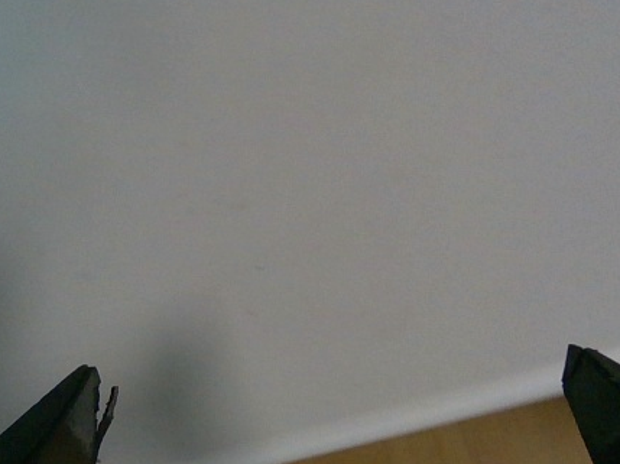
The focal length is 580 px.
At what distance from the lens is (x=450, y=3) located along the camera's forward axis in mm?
324

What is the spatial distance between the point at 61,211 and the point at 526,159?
0.24 meters

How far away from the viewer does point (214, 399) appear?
0.26 m

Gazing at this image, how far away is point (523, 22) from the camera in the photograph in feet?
1.03

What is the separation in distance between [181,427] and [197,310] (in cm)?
5.4

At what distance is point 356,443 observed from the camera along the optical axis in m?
0.24

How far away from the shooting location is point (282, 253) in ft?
0.91

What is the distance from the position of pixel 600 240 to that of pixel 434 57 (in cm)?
12.4

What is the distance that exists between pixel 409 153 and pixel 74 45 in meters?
0.22

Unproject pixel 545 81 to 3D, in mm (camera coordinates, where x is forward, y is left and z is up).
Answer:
(297, -117, 75)

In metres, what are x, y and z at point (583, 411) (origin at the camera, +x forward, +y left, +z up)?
(0.100, -0.046, -0.030)

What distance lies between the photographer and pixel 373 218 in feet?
0.91

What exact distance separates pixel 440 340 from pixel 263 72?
0.17 metres

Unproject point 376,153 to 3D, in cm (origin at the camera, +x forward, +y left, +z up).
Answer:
(29.2, -3.3, 3.9)

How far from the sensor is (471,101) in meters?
0.30

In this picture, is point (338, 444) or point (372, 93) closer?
point (338, 444)

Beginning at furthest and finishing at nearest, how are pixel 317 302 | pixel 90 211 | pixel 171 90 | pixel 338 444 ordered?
pixel 171 90, pixel 90 211, pixel 317 302, pixel 338 444

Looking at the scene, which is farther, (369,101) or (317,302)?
(369,101)

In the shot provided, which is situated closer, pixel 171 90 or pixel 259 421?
pixel 259 421

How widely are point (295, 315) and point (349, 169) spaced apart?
7.8 cm

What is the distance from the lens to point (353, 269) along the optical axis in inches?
10.61

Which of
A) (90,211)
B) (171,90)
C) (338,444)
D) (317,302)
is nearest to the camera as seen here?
(338,444)

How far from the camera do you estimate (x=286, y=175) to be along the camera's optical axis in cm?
29.4
